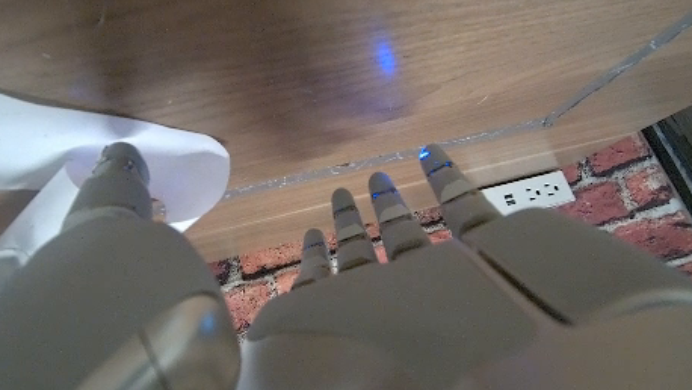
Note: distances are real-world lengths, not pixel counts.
pixel (x=505, y=164) / pixel (x=194, y=114) distance ... 375 millimeters.
depth to pixel (x=61, y=198) ... 131 millimeters.
pixel (x=141, y=129) vs pixel (x=505, y=164) farther ... Pixel (x=505, y=164).
nearer to lens (pixel (x=304, y=56) / pixel (x=393, y=97)) ... Pixel (x=304, y=56).
camera-nearest of pixel (x=194, y=114) and pixel (x=537, y=100) ... Pixel (x=194, y=114).
d(pixel (x=304, y=56), pixel (x=141, y=129)) ... 78 millimeters.
